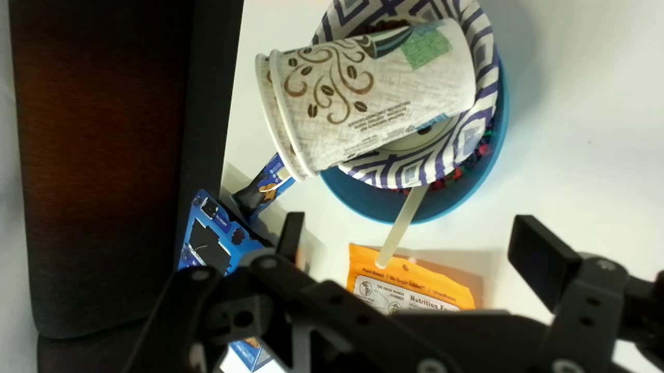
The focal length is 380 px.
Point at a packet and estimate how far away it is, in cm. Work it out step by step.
Location: (400, 288)
Opposite edges: (348, 273), (477, 305)
Size in pixels = sqrt((477 - 348)**2 + (305 - 273)**2) = 133 px
True size ~ 14.0 cm
Depth = focal length * true size / size in pixels = 380 * 14.0 / 133 = 40.0 cm
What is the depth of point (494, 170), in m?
0.321
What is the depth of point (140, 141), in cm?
100.5
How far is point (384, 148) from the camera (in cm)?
31.8
